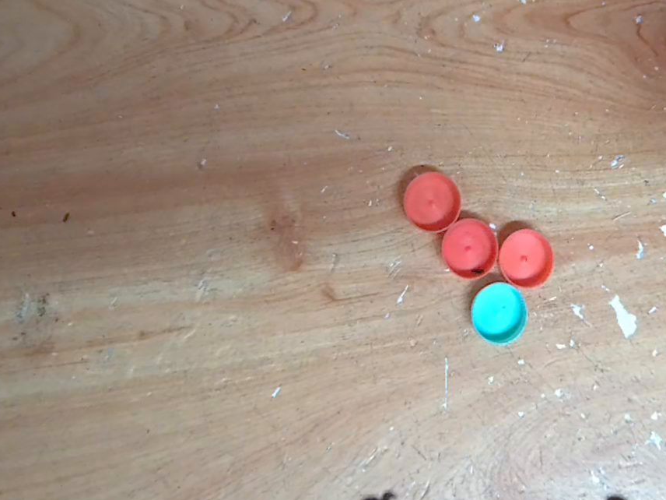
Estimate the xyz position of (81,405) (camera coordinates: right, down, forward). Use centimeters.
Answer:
(-9.6, 5.9, 25.7)

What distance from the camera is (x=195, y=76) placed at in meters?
0.263

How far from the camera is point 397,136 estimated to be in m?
0.251

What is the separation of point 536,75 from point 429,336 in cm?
13.3

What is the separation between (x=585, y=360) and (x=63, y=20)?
277 millimetres

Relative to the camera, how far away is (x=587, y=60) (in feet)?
0.797

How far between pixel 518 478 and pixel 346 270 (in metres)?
0.121

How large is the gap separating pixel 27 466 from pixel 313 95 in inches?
7.22

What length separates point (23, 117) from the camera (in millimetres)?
268

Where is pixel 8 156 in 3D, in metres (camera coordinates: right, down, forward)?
(-0.128, -0.037, 0.268)

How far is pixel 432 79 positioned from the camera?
0.251 metres

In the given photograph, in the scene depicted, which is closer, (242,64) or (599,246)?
(599,246)

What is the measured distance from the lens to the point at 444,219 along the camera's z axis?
0.796 feet

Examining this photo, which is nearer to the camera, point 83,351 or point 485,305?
point 485,305

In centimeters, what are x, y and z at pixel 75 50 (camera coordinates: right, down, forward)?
(-10.6, -8.2, 26.8)

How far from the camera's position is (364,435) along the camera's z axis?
24.3 centimetres

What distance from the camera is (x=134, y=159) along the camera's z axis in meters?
0.262

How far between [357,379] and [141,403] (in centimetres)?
8.8

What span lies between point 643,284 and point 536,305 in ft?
0.187

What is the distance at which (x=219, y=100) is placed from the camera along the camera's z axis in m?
0.261
